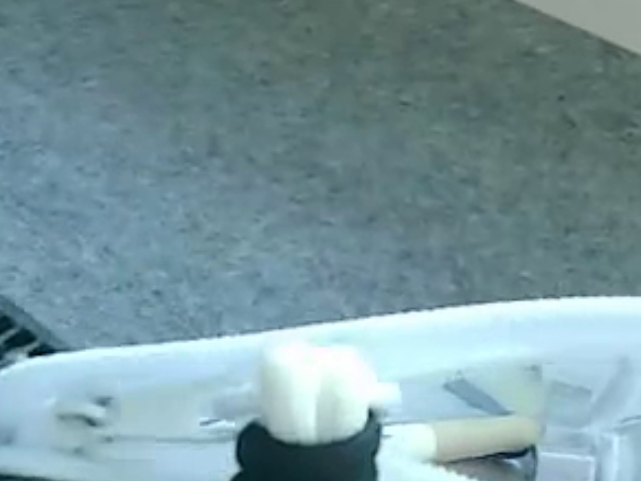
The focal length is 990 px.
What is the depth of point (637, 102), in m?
0.49
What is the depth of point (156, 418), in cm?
14.4
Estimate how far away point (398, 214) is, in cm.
42.9
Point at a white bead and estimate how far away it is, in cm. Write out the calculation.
Position in the image: (315, 387)
Edge pixels: (323, 441), (328, 347)
Size in pixels = √((328 − 323)² + (441 − 347)²) = 94 px
Real size ≈ 1.0 cm
Distance = focal length × real size ÷ size in pixels = 990 × 1.0 ÷ 94 = 10.5 cm
